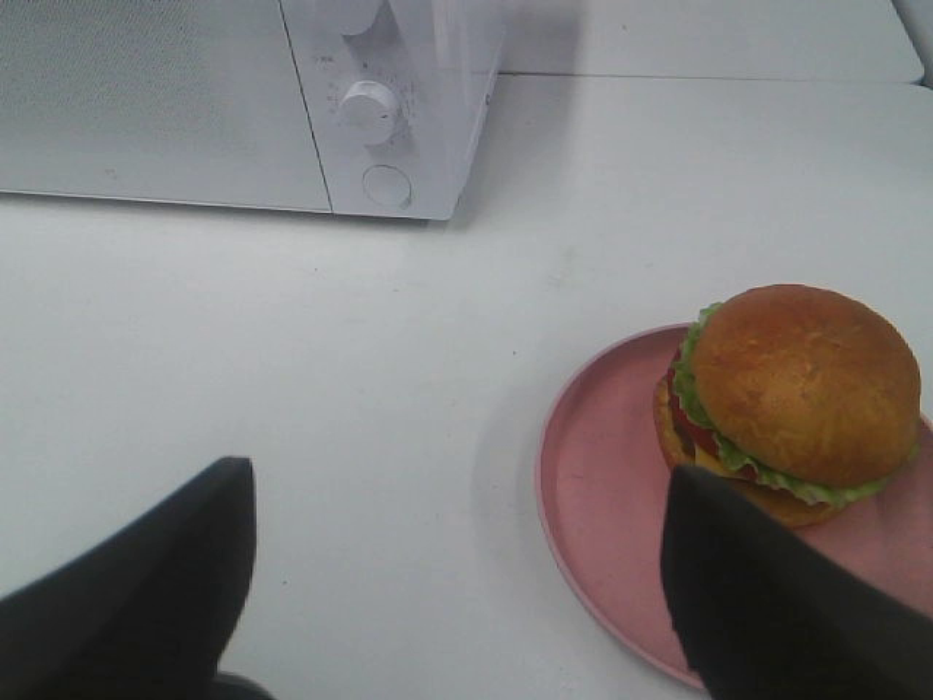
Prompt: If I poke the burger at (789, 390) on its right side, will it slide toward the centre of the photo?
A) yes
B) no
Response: A) yes

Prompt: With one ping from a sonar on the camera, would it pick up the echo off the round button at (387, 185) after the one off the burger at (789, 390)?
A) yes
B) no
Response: A) yes

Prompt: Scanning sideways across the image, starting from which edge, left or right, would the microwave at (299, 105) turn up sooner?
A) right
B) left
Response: B) left

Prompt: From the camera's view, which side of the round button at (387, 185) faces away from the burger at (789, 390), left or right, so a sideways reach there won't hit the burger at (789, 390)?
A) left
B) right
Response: A) left

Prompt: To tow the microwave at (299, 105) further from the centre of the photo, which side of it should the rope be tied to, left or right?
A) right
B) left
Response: B) left

